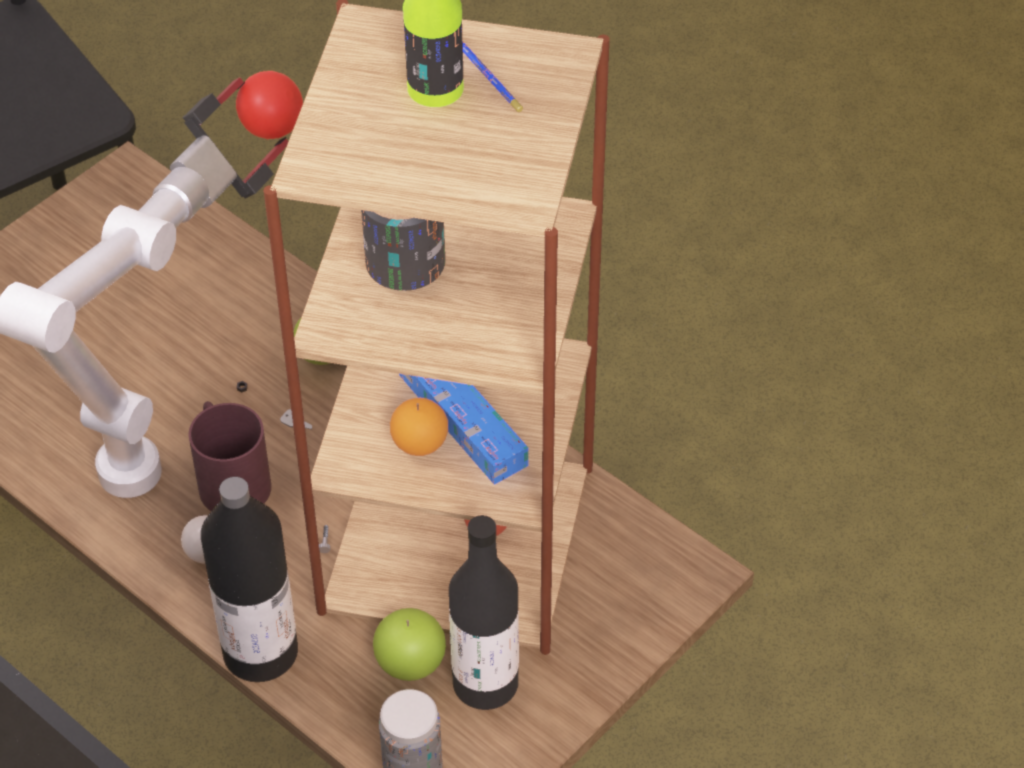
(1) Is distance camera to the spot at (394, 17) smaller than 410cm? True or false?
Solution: true
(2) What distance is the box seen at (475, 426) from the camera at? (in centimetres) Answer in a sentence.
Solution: The box seen at (475, 426) has a depth from the camera of 247cm.
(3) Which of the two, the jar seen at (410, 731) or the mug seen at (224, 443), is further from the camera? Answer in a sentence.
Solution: Of the jar seen at (410, 731) and the mug seen at (224, 443), the one sitting further away is the mug.
